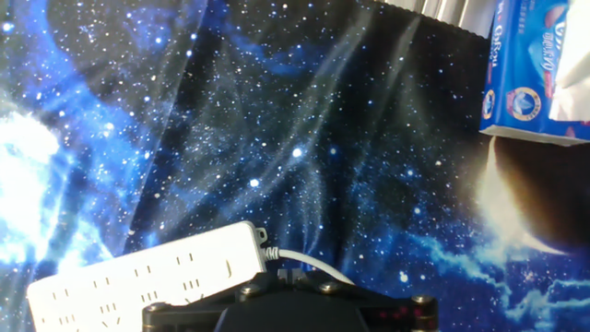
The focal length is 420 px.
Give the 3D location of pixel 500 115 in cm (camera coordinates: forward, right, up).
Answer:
(38.3, 18.5, 4.2)

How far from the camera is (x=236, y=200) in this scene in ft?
1.411

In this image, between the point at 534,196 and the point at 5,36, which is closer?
the point at 534,196

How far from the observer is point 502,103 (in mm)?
382

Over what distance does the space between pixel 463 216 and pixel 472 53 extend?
6.50 inches

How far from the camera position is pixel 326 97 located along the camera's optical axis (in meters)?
0.428

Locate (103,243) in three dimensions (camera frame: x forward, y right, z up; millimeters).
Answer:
(433, -201, -85)

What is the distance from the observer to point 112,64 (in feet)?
1.441

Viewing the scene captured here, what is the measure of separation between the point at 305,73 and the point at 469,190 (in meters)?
0.205

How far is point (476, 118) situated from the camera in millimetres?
423

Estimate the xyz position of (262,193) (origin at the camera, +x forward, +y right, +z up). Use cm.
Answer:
(42.9, -3.7, -3.2)

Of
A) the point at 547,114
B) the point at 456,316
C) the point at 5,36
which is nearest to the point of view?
the point at 547,114

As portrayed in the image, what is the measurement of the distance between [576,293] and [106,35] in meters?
0.546

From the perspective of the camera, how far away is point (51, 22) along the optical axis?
1.454 ft

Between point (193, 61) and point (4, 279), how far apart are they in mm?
302

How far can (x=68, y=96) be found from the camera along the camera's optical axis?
44.0 cm

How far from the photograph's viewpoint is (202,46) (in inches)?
17.19

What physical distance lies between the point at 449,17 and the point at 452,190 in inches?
6.94

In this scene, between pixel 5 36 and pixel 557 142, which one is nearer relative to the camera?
pixel 557 142

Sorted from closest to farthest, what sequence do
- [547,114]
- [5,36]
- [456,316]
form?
[547,114], [456,316], [5,36]

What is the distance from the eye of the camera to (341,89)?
42.8 centimetres

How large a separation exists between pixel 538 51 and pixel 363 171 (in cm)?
19.3
